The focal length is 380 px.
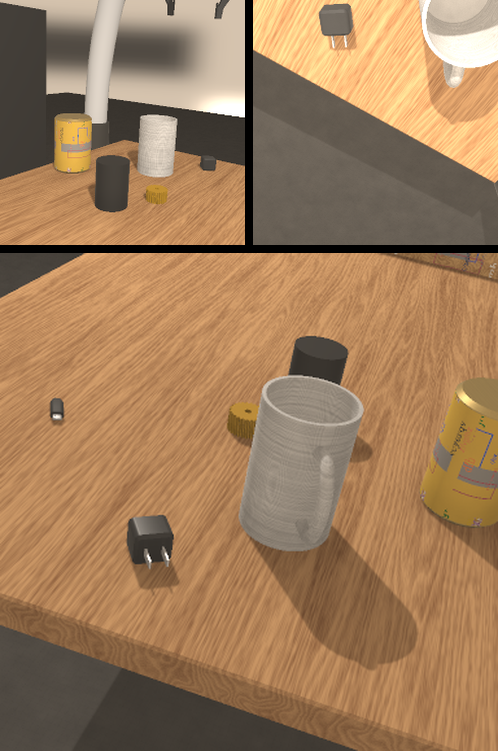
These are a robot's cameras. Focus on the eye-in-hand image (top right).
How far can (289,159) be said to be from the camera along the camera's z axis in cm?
125.5

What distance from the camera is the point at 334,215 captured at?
4.511 feet

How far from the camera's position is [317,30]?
15.54 inches

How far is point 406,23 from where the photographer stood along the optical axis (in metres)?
0.38

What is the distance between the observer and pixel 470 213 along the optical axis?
1.33m

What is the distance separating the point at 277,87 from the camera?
3.676 ft
